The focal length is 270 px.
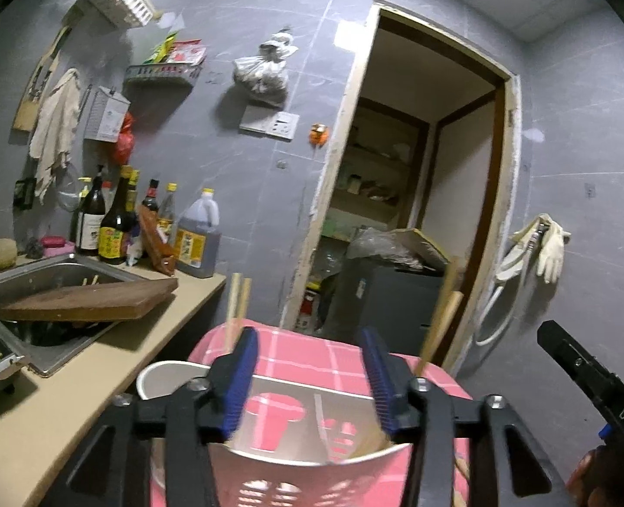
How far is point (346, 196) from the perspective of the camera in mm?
2107

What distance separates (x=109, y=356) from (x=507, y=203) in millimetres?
1263

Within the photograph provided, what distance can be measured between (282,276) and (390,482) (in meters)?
0.68

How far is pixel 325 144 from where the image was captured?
78.2cm

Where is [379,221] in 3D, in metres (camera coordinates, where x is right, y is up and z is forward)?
(0.562, 0.265, 2.160)

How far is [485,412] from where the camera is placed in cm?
5.9

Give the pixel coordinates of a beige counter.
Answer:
(59, 403)

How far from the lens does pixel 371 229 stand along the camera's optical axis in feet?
4.77

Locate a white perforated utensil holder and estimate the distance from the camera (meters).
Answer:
(306, 489), 0.117 meters

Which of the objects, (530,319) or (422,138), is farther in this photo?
(422,138)

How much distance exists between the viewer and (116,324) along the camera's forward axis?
0.34m

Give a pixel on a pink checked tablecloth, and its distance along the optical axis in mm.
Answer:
(306, 346), 466 mm

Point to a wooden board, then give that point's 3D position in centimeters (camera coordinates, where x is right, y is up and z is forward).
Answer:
(85,303), at (-34.0, -7.0, 28.7)

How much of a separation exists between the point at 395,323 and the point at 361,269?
33.6cm

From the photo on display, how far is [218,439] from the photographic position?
0.201 feet

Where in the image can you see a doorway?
(415, 212)

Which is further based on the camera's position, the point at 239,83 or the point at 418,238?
the point at 418,238

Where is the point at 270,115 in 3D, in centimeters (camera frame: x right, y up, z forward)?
(-12.7, 43.2, 74.3)

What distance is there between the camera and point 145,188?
74.7 cm

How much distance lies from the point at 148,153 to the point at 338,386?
883 millimetres

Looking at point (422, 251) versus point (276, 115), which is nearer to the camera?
point (276, 115)

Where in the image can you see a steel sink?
[46,277]

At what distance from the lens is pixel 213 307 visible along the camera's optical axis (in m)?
0.81
